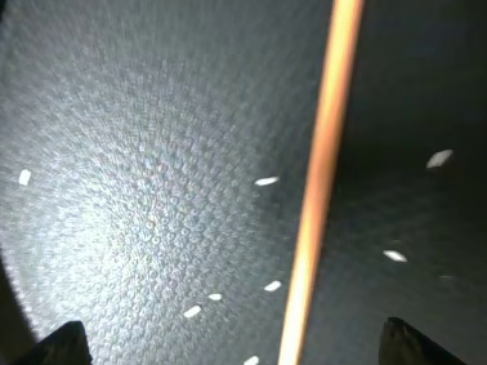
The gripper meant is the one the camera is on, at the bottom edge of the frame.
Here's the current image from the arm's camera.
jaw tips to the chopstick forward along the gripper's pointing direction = 3.3 inches
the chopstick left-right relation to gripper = right
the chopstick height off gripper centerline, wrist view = 2.1 inches up
